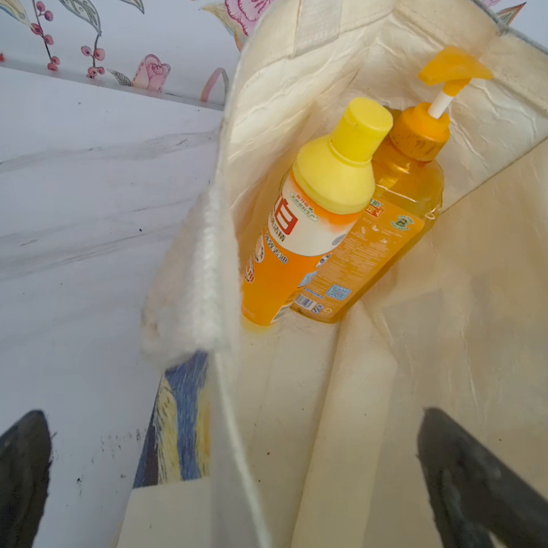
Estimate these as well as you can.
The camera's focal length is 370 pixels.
To move the amber pump bottle at pixel (395, 207) toward the middle of the image, do I slide it left or right?
Answer:
left
If the orange yellow-capped bottle at pixel (290, 240) were nudged slightly to the left in the image, would the gap between it and the amber pump bottle at pixel (395, 207) in the photo shrink?
Answer:
no
